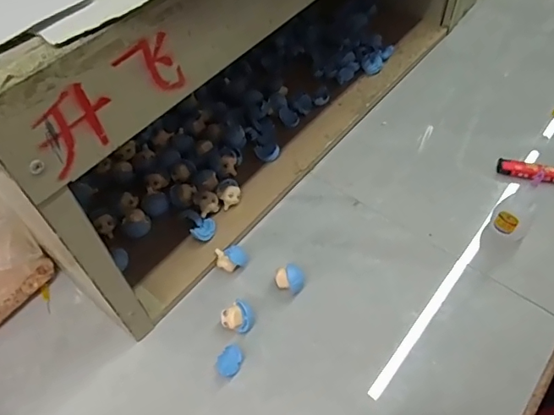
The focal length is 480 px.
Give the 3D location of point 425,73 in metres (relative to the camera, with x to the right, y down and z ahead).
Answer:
(0.186, -0.168, 0.595)

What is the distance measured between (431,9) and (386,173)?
26.8cm

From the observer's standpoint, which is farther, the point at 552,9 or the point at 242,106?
the point at 552,9

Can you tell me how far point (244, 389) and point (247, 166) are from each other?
234 mm

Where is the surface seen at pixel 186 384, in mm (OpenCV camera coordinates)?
(-76, 149, 407)

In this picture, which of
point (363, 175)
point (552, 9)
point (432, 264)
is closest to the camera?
point (432, 264)

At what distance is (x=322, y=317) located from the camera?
442mm

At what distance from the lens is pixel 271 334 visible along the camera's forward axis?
17.02 inches

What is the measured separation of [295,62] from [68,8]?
40.3cm

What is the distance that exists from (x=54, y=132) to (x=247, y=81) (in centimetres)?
37.0

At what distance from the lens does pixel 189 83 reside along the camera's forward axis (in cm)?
30.9

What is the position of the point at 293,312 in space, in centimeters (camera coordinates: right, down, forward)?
(1.5, 9.7, 44.5)

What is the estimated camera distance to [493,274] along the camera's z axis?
45.3 centimetres

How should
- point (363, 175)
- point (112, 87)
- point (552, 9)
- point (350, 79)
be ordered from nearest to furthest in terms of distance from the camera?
point (112, 87) < point (363, 175) < point (350, 79) < point (552, 9)

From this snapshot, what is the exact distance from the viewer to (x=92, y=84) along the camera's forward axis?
0.839 feet

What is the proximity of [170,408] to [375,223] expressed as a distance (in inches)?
10.32

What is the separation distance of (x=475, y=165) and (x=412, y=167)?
0.072m

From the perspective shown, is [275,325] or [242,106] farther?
[242,106]

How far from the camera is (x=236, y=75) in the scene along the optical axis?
610mm

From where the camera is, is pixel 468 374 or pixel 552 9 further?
pixel 552 9

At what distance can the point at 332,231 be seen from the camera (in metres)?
0.495

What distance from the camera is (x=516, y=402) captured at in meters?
0.394

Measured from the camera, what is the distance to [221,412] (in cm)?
39.6
